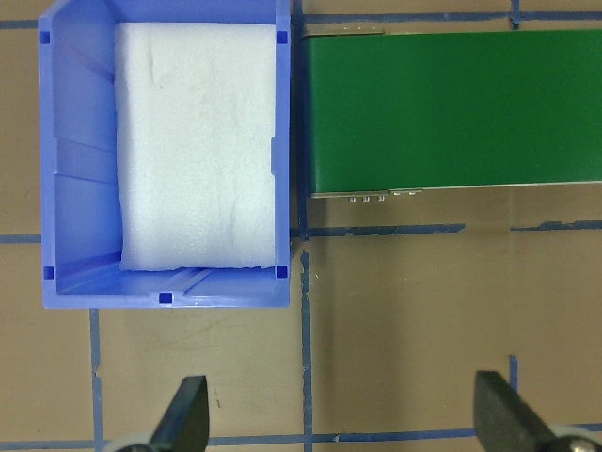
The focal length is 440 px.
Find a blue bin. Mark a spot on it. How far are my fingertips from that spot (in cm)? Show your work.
Where the fingertips would meet: pixel (337, 384), depth ≈ 16.0 cm
Blue bin: pixel (82, 277), depth ≈ 39.4 cm
Forward = object depth - fingertip depth = 39.4 - 16.0 = 23.4 cm
Right of the fingertips ≈ -21.2 cm
Down from the fingertips ≈ -1.3 cm
Straight-line distance = sqrt(forward^2 + right^2 + down^2) = sqrt(23.4^2 + (-21.2)^2 + (-1.3)^2) = 31.6 cm
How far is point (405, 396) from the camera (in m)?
0.504
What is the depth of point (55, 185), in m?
0.356
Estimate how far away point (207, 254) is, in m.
0.458
